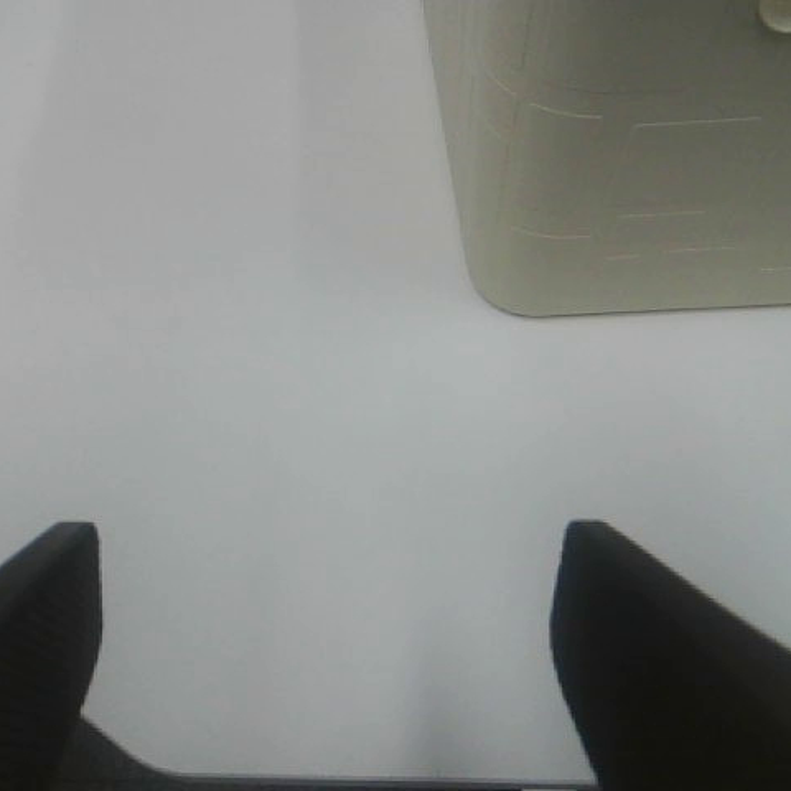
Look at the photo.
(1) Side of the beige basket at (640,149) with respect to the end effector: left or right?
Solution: right
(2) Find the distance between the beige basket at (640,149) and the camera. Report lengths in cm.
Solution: approximately 31cm
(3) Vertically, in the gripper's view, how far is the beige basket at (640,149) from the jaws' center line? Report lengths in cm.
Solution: 4cm up
